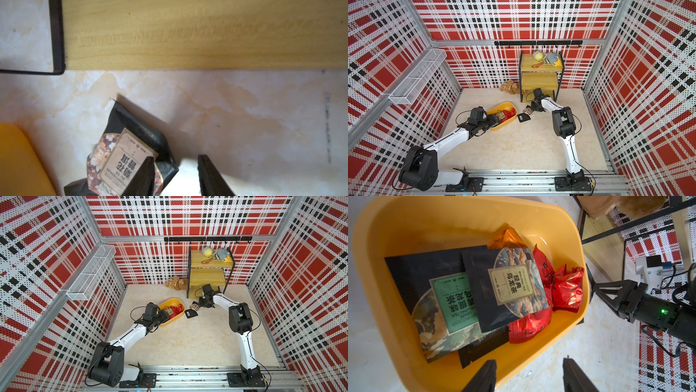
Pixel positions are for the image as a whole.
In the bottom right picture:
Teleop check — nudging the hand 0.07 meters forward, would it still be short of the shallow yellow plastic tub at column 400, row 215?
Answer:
no
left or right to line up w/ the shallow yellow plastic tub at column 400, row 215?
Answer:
left
